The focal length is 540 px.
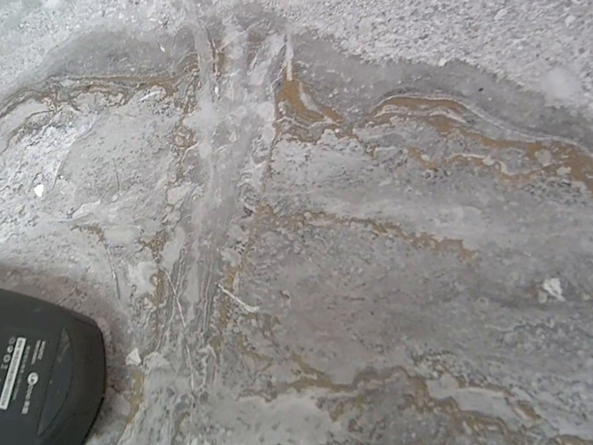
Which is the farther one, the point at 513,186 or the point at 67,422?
the point at 513,186

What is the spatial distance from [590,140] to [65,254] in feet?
0.673

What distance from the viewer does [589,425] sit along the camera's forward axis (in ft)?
0.638

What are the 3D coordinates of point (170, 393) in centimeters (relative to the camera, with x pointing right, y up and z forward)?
(-4.9, -6.0, 20.3)

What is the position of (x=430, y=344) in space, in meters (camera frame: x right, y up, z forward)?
(0.041, -0.037, 0.204)

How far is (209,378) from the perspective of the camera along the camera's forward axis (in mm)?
204

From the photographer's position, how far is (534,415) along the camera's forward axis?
0.642 feet

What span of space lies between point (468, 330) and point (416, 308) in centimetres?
1.6

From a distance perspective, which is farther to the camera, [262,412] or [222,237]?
[222,237]

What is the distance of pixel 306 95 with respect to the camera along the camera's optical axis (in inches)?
9.35

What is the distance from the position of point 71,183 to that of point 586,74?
0.689 ft

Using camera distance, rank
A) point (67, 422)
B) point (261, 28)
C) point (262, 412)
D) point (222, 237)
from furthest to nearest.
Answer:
point (261, 28) → point (222, 237) → point (262, 412) → point (67, 422)

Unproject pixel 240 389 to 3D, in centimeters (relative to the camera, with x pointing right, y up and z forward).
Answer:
(-2.2, -5.6, 20.2)

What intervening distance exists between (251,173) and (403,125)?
0.062 metres

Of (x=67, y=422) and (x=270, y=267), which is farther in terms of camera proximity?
(x=270, y=267)

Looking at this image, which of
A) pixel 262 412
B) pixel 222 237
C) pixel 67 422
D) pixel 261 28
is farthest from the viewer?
pixel 261 28

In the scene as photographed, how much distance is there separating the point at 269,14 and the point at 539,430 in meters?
0.181

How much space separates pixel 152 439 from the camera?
0.198 metres

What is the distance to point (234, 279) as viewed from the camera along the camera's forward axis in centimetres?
21.5

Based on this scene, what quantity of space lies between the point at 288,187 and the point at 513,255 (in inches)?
3.13

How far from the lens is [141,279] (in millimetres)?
217

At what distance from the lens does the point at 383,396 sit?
7.84 inches

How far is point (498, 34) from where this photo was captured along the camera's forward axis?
239 mm
